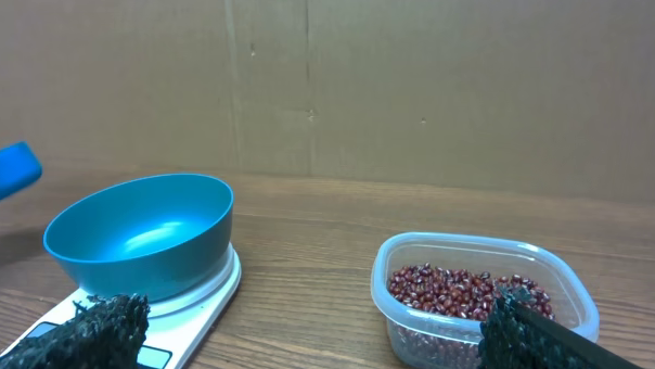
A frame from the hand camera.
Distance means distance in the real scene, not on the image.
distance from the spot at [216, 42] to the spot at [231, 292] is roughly 44.1 cm
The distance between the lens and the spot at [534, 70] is 51.5 cm.
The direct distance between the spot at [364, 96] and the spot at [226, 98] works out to 25.4 cm.
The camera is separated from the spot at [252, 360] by 29.9 cm.
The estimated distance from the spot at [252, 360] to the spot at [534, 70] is 52.9 cm.
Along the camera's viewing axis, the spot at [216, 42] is 60.3 cm out.
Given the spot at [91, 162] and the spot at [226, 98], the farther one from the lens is the spot at [91, 162].
